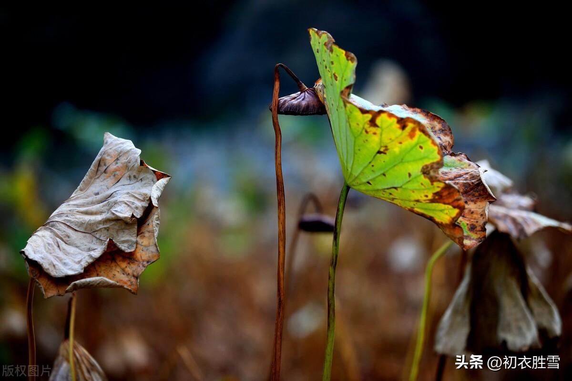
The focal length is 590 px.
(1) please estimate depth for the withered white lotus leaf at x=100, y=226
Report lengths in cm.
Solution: Approximately 79.6 cm.
